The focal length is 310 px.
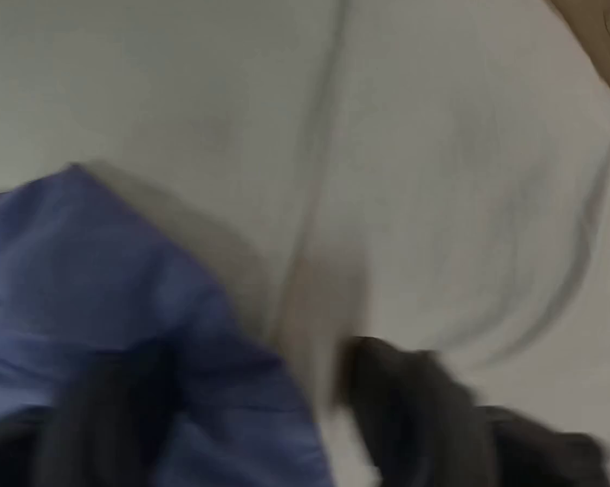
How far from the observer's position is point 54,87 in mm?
114

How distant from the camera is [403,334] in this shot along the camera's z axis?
0.112 metres

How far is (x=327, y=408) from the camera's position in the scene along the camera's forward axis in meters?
0.111

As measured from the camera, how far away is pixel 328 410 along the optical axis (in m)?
0.111

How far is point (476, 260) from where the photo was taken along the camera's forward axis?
0.125 m

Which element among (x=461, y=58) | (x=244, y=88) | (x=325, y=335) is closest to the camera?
(x=325, y=335)

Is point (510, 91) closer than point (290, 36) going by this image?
No

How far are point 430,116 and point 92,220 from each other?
0.539 feet

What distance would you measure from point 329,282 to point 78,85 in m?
0.159

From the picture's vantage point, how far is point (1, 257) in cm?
8.7

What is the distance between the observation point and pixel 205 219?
11.1cm

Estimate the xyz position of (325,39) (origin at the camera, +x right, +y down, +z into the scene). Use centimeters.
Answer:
(1.5, -11.1, 14.5)

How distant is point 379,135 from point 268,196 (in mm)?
59

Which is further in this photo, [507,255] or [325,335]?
[507,255]

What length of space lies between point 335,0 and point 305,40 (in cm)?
5.3

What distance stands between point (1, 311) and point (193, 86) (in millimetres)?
134

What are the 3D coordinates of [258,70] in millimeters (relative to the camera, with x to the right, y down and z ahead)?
(-21, -84, 132)

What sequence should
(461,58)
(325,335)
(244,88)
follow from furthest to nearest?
(461,58)
(244,88)
(325,335)

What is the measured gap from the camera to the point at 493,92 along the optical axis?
0.158 meters

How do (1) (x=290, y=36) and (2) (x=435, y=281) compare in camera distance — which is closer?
(2) (x=435, y=281)

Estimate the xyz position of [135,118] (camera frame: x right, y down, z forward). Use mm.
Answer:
(-76, -56, 116)

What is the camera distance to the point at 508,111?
0.511 feet

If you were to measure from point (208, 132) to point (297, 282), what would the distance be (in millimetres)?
72
